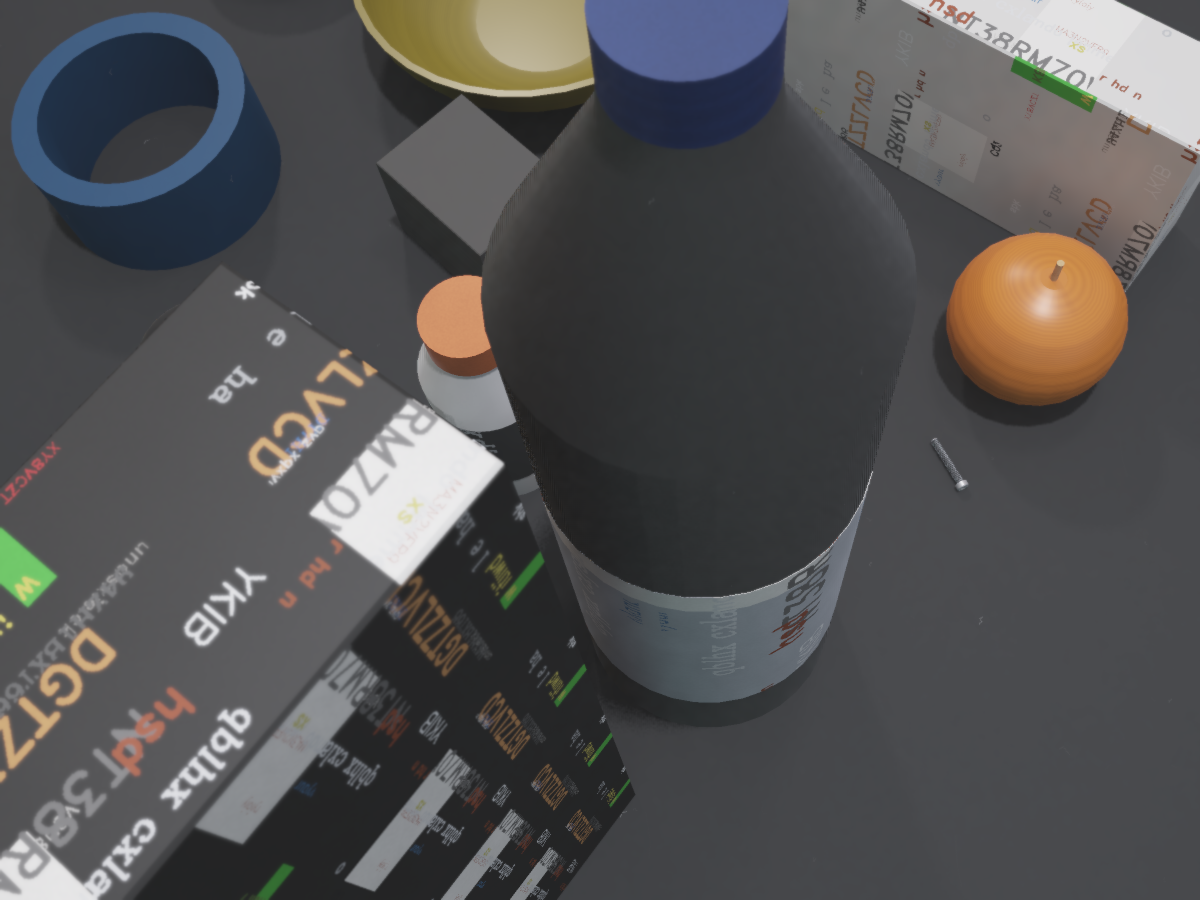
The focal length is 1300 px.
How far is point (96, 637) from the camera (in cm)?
17.4
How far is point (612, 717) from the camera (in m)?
0.46
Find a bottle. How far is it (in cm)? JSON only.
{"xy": [700, 353], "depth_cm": 22.8}
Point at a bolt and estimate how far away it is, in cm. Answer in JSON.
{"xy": [949, 465], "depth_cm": 48.6}
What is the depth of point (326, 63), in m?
0.59
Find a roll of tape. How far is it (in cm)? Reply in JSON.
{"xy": [122, 92], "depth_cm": 57.3}
